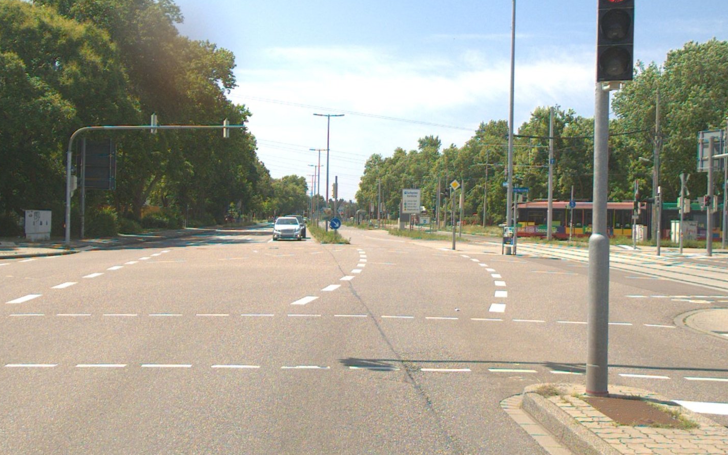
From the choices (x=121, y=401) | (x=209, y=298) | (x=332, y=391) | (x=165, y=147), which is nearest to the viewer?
(x=121, y=401)

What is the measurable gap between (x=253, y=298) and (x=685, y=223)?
2081 inches

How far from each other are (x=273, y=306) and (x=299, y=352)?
14.8 ft

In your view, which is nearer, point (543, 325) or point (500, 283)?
point (543, 325)

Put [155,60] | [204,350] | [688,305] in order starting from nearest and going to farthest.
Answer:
1. [204,350]
2. [688,305]
3. [155,60]

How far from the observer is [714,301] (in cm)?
1791

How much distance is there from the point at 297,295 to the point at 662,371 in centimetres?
812

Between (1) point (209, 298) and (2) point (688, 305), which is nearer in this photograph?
(1) point (209, 298)

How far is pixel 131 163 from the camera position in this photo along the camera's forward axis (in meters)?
63.4

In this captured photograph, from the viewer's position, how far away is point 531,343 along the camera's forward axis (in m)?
10.5

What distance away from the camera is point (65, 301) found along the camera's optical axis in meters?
14.1

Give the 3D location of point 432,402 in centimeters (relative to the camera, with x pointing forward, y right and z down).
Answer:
(682, 56, 137)

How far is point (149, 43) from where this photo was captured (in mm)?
47568

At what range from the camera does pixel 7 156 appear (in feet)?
130

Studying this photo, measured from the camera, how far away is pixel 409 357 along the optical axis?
903 cm

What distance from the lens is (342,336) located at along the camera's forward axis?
10.5 metres

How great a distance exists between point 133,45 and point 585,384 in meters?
44.6

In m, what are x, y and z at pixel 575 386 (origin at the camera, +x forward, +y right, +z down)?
(7.02, 1.77, 1.27)

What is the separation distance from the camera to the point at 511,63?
128ft

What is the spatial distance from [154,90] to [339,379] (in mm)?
43122

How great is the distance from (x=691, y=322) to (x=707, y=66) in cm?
7234

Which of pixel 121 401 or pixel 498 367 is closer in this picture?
pixel 121 401

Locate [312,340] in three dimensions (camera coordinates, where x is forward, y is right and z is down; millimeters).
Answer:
(10089, -627, 1317)
